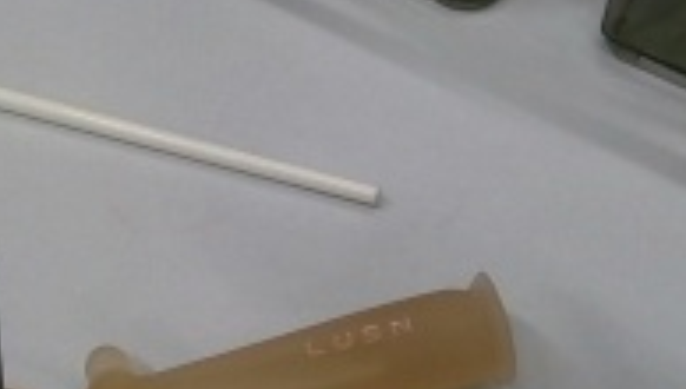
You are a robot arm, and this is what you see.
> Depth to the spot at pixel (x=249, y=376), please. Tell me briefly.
13.8 cm.
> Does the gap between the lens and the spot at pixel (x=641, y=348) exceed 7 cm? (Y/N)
Y.
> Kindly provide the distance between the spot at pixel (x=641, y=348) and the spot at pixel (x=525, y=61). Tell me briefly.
I get 9.0 cm.
